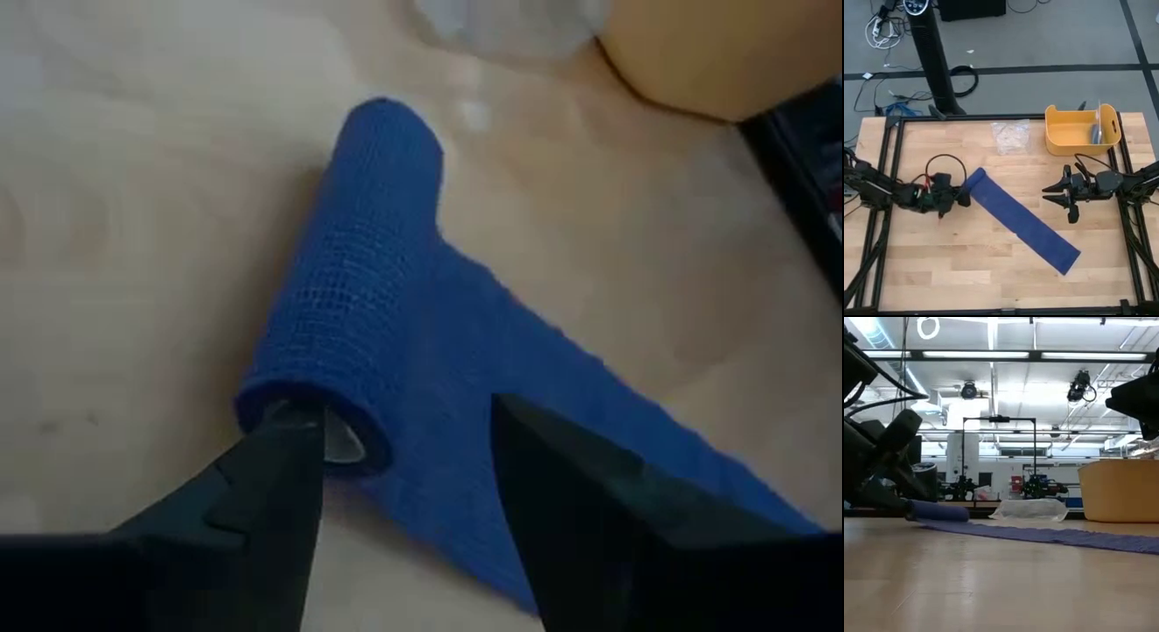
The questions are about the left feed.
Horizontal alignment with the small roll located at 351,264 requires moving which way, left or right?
Left
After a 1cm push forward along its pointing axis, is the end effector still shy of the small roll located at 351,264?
Yes
